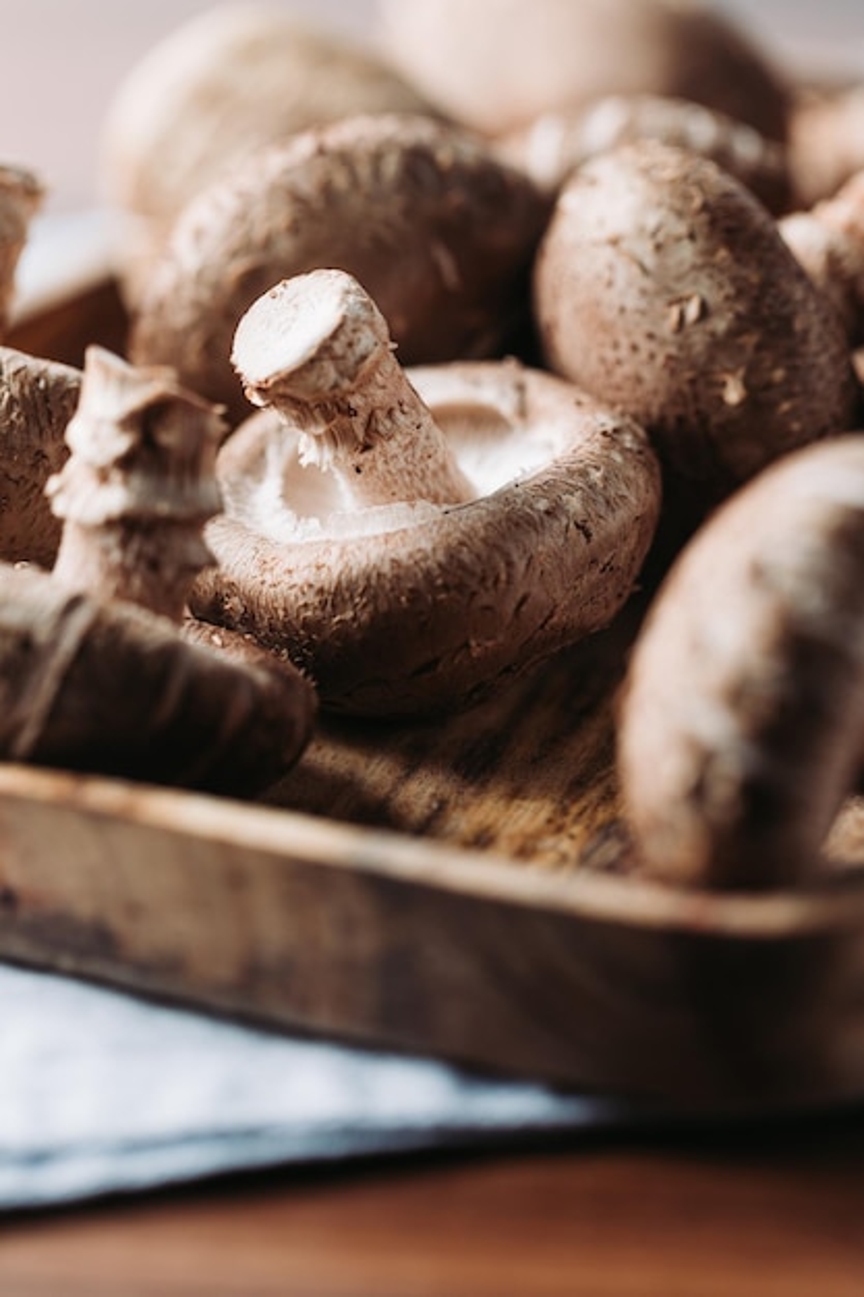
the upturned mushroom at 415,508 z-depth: 28.3 centimeters.
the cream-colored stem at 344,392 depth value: 26.7 centimeters.
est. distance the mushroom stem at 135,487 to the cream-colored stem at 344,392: 3.3 centimeters.
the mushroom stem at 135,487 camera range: 24.5 centimeters.
